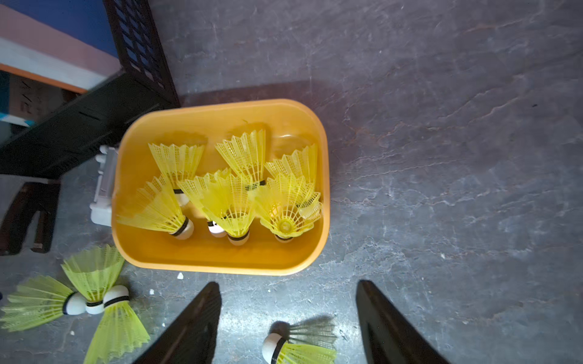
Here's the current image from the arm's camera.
After a vertical cut through the gripper's center, which piece, right or left, should I keep to get rid of the shuttlecock at pixel (152, 213)? right
Measuring the gap starting at the shuttlecock at pixel (152, 213) and ending at the gripper, which direction would the ruler point, from the camera's view, left or right? right
